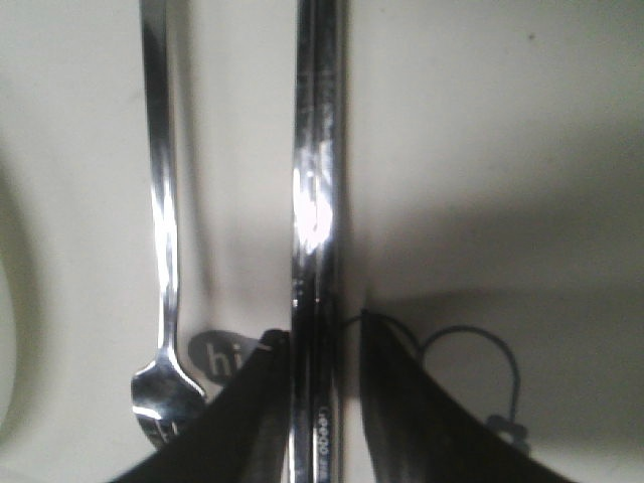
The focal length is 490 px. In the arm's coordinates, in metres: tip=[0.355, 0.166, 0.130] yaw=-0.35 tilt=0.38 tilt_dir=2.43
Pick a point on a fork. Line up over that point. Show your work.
Fork: pixel (168, 399)
Spot straight below the gripper: (343, 349)
Offset right in the picture ≈ -0.045 m
Offset up in the picture ≈ -0.016 m
Picture right, in the arm's axes = (cos(yaw), sin(yaw)) = (cos(-0.35), sin(-0.35)) = (0.939, -0.343)
Picture up, in the arm's axes = (-sin(yaw), cos(yaw)) = (0.343, 0.939)
Move = offset right × picture right + offset up × picture up = -0.045 × (0.939, -0.343) + (-0.016) × (0.343, 0.939) = (-0.048, 0.000) m
Target = tip + move = (0.355, 0.166) + (-0.048, 0.000) = (0.307, 0.166) m
Distance to move = √((-0.048)² + 0.000²) = 0.048 m
Lined up already (within 0.02 m)? 0.048 ≥ 0.02, so no
